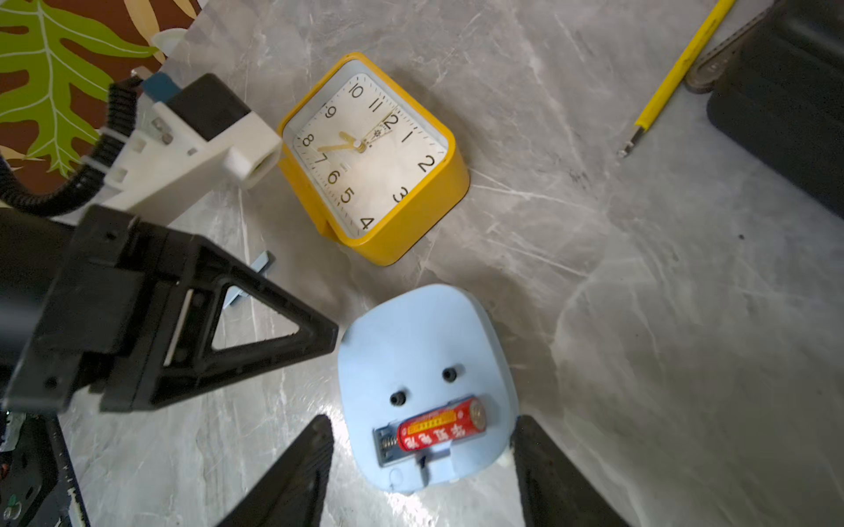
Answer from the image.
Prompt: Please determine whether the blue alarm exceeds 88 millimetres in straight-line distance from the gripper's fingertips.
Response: No

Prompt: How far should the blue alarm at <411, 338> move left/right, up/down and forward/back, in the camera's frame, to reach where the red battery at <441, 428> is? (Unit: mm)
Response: 14 millimetres right, 32 millimetres down, 27 millimetres back

